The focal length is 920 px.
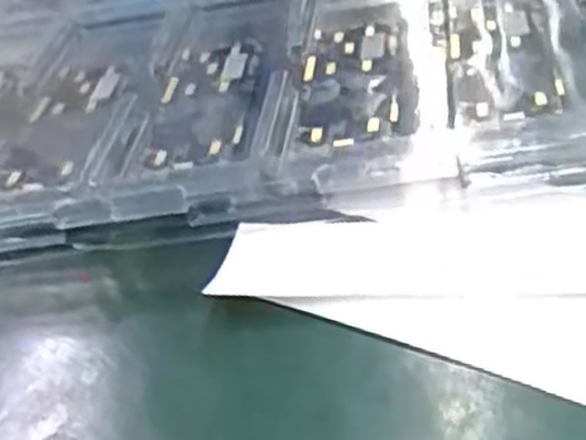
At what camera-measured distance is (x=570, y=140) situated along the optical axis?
319mm

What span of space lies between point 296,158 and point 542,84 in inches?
4.20

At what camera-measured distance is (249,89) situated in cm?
42.7

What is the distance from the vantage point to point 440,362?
28.1 centimetres

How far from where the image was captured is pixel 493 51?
1.334 feet

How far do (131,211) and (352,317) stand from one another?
97 millimetres

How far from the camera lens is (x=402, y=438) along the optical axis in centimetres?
25.4

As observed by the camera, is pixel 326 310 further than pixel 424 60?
No

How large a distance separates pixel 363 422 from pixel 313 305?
5.9 centimetres

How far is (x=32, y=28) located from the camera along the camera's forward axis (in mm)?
529

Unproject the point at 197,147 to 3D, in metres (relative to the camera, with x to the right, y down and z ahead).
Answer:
(-0.040, -0.031, 0.401)

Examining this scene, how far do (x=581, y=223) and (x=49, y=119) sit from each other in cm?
25.8

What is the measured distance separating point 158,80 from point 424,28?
131 millimetres

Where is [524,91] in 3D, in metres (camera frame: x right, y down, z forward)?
(0.096, -0.053, 0.373)

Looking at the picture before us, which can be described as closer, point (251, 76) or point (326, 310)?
point (326, 310)

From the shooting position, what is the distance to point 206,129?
1.346 feet

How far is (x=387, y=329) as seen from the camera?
0.300 metres

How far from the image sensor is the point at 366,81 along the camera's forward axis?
411 millimetres

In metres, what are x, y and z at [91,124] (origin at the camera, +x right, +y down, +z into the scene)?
(-0.093, -0.044, 0.441)
